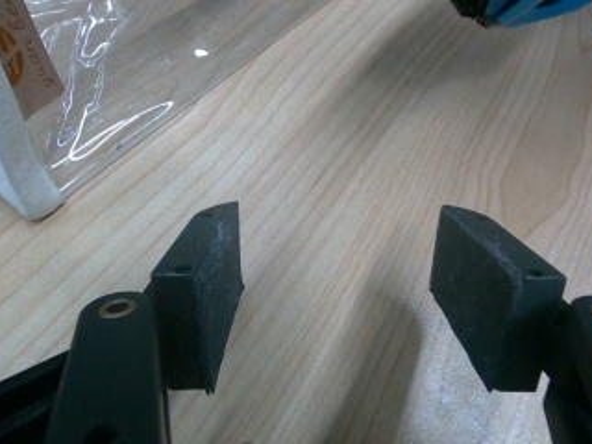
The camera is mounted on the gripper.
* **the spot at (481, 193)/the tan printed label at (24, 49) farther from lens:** The spot at (481, 193)
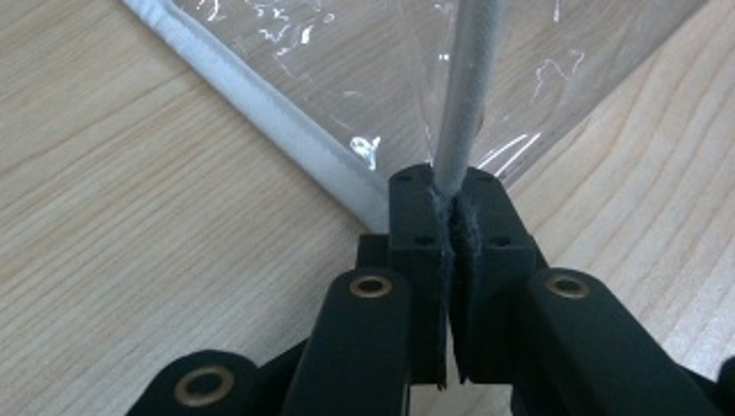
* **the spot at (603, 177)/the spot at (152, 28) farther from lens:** The spot at (152, 28)
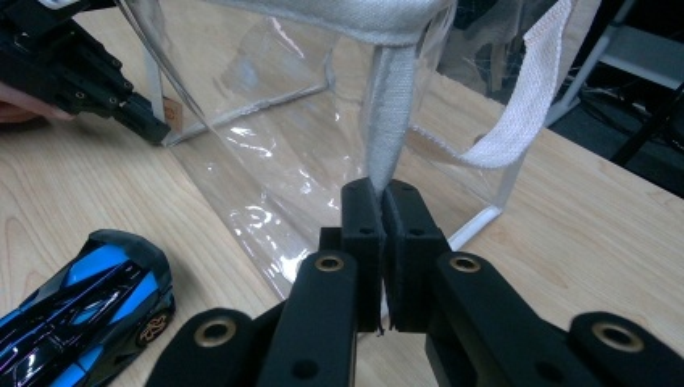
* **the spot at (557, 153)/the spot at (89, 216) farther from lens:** The spot at (557, 153)
